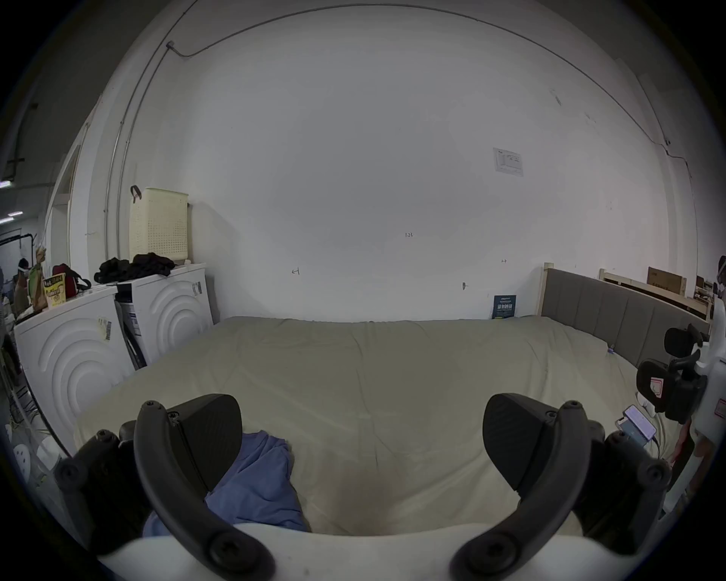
<question>I want to know how far the spot at pixel (283, 474) is from the camera. I need it in centimeters.</question>
<answer>28.4</answer>
<question>Estimate the distance from the camera to the spot at pixel (213, 259). I need it in centimeters.</question>
<answer>121.5</answer>
<question>Of the spot at pixel (466, 417) and the spot at pixel (497, 438), which one is farther from the camera?</question>
<answer>spot at pixel (466, 417)</answer>
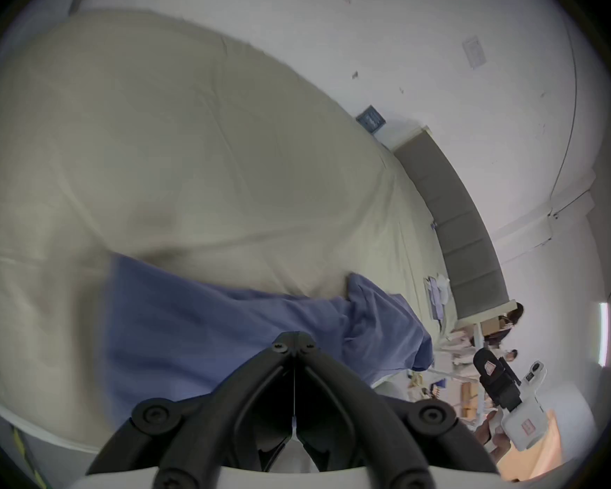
<question>I want to know how far the spot at pixel (296, 106) is from the camera. I need it in centimeters.</question>
<answer>45.5</answer>
<question>Estimate the distance from the camera to the spot at pixel (356, 245). I need it in centimeters.</question>
<answer>35.6</answer>
<question>Of the spot at pixel (393, 171) and the spot at pixel (322, 95), which one is farther from the camera?</question>
<answer>spot at pixel (393, 171)</answer>
